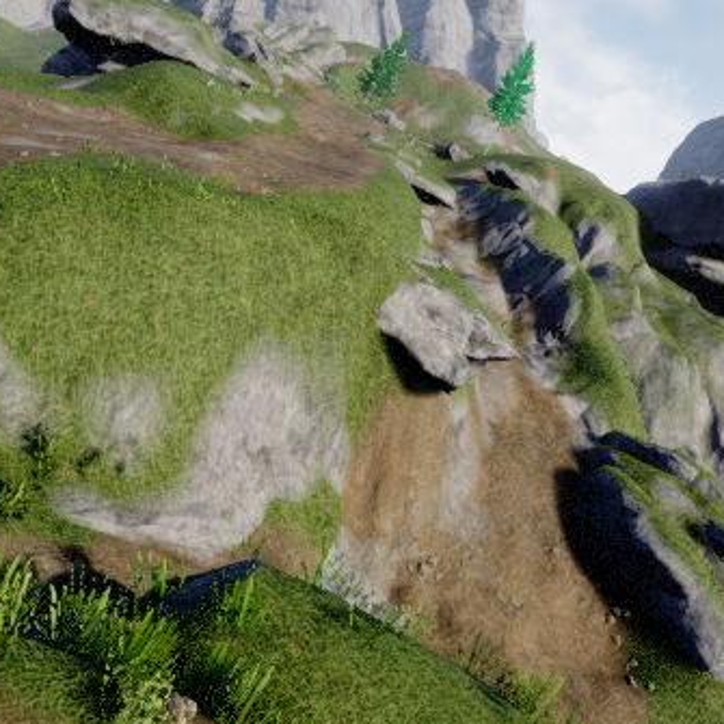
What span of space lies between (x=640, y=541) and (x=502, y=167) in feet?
105

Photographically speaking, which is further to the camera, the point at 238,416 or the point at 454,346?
the point at 454,346

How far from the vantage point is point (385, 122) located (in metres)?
64.5

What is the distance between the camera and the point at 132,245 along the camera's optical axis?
16617mm

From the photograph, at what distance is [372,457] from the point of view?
66.3 feet

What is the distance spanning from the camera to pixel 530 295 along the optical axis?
1344 inches

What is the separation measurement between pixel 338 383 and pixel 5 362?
8.35 m

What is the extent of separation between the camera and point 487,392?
26728 mm

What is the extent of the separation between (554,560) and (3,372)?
52.8ft

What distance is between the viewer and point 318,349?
62.5 feet

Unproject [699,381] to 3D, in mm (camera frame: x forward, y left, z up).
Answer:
(41741, -19729, -778)

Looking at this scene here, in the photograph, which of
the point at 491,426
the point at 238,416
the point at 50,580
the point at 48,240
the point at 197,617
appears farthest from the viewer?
the point at 491,426

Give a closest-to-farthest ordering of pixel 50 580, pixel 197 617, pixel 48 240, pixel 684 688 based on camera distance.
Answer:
pixel 197 617
pixel 50 580
pixel 48 240
pixel 684 688

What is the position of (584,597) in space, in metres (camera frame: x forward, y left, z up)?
(21.49, -6.35, -6.47)

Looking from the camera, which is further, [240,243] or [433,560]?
[433,560]

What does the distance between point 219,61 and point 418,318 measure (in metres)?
30.4

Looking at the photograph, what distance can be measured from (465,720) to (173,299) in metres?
11.1

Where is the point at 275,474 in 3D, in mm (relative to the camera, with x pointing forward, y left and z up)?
(18007, 2171, -2627)

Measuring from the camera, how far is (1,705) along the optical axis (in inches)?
249

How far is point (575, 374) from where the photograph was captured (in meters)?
29.8

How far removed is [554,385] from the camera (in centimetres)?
2912

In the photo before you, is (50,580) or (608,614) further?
(608,614)

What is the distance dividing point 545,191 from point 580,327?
2442 cm
